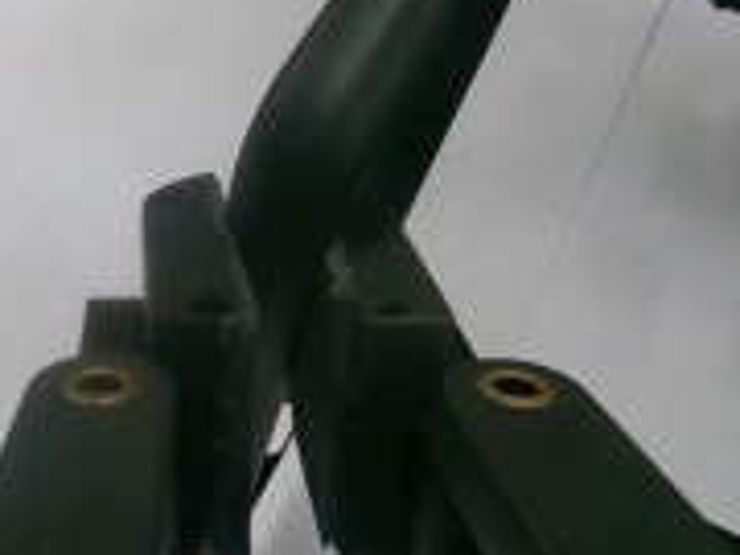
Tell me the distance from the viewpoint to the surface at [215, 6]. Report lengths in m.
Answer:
0.454 meters.
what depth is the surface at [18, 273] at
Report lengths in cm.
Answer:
31.4 centimeters.
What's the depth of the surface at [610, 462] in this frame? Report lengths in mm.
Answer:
75 millimeters.
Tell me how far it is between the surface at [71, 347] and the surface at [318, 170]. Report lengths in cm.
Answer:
22.9 centimeters.
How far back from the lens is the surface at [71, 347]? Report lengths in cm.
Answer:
30.1 centimeters.
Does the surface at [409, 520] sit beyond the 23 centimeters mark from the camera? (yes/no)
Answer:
No.
